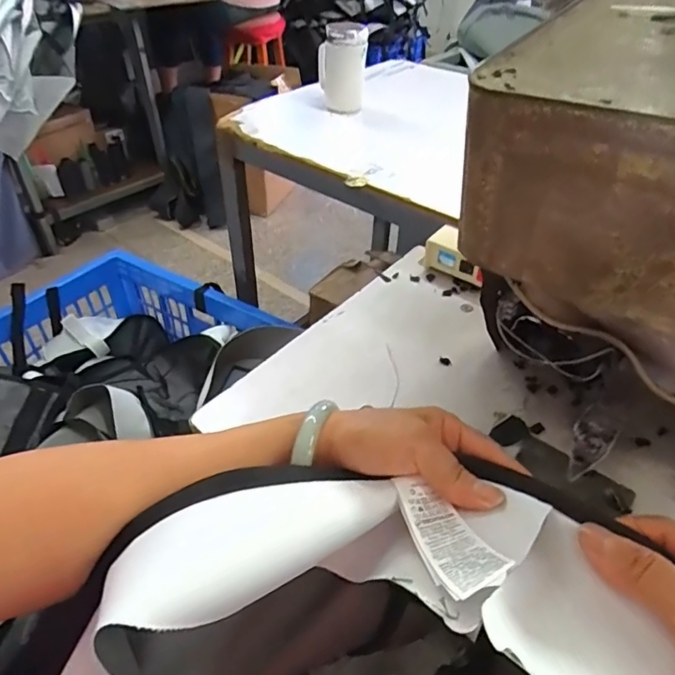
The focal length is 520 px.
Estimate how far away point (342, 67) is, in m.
0.95
